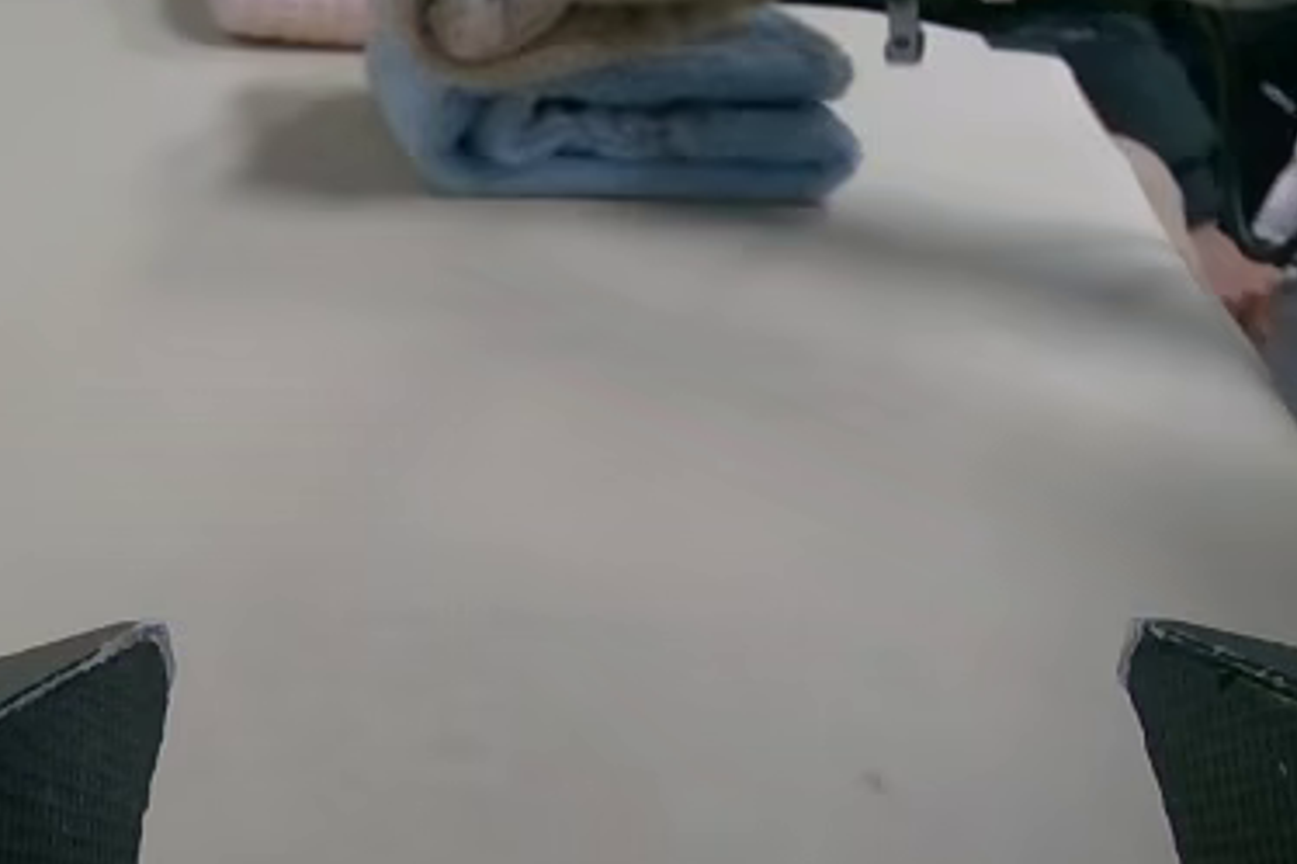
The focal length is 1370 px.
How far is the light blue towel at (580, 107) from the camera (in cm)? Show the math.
Real size ≈ 15.0 cm
Edge pixels: (383, 107), (827, 107)
Size in the image = 827 − 383 = 444 px
Distance from the camera = focal length × real size / size in the image = 1370 × 15.0 / 444 = 46.3 cm
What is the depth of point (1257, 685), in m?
0.08
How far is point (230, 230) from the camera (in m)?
0.39
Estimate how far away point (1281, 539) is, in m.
0.30
